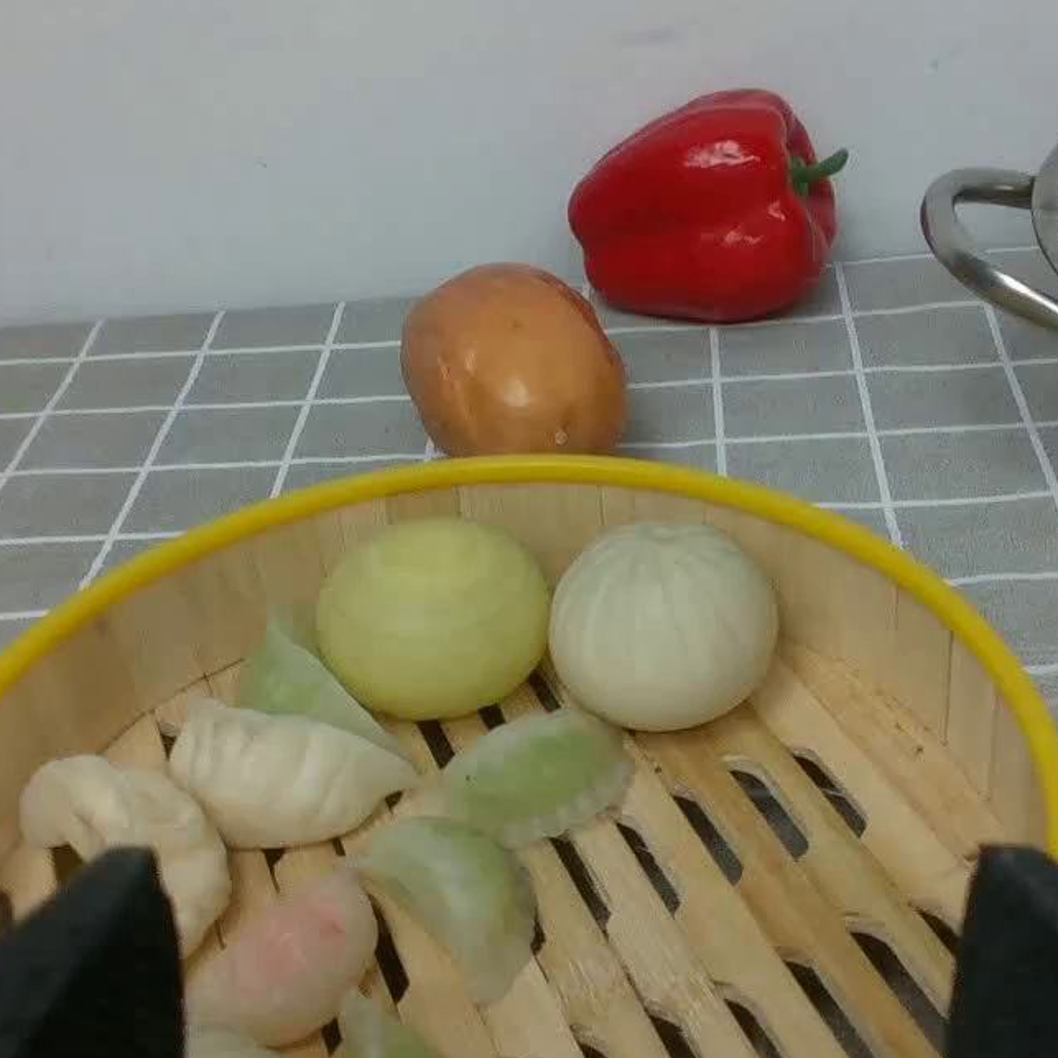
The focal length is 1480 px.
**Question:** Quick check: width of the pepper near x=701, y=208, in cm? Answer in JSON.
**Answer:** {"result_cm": 8.9}

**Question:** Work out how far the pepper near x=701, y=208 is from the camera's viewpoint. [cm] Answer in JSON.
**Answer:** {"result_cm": 48.8}

